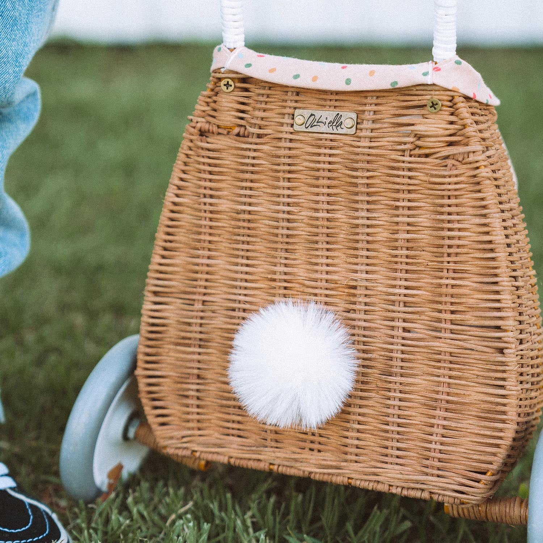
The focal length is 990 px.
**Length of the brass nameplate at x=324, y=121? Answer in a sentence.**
The real-world length of the brass nameplate at x=324, y=121 comes to approximately 5.0 centimetres.

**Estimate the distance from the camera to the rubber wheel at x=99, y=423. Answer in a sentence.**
The rubber wheel at x=99, y=423 has a depth from the camera of 86.0 centimetres.

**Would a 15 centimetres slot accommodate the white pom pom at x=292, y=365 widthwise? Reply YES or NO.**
YES

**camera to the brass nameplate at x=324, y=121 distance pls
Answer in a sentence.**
Looking through the camera, the brass nameplate at x=324, y=121 is about 80.4 centimetres away.

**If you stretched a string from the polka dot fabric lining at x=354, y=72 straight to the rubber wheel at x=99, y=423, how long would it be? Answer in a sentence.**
The segment joining the polka dot fabric lining at x=354, y=72 and the rubber wheel at x=99, y=423 has a length of 36.7 centimetres.

